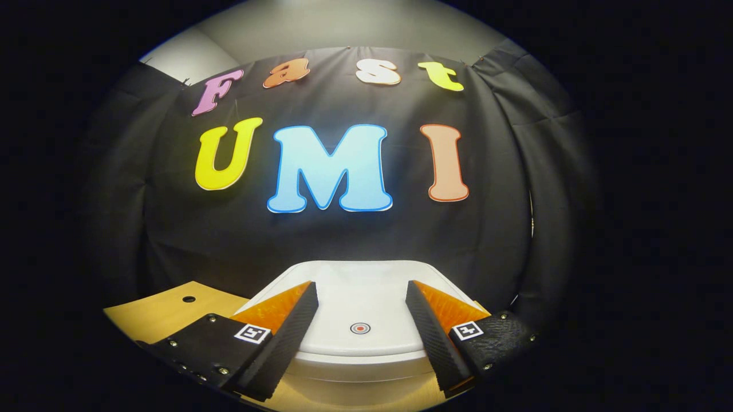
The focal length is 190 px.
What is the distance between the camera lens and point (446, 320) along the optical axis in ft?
0.27

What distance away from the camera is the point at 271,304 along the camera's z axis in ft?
0.33

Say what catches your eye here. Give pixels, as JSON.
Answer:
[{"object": "red-ringed button", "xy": [359, 328]}]

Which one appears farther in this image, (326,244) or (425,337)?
(326,244)

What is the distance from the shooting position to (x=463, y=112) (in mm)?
519

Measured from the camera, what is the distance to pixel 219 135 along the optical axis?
1.471 ft

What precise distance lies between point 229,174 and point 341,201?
1.247 feet

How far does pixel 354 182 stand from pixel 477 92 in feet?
2.46

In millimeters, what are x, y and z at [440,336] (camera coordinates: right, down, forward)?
(40, 76, 68)

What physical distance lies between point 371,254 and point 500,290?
0.53 meters

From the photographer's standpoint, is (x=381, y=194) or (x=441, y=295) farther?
(x=381, y=194)

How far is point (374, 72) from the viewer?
0.51m

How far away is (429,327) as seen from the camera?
0.09 m

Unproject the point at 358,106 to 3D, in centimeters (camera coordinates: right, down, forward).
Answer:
(-1.7, -37.7, 49.6)

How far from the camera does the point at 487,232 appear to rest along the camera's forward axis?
0.49 m

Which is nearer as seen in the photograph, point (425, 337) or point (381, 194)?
point (425, 337)

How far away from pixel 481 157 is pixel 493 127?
0.20 meters

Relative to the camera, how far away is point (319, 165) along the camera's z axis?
0.47 metres
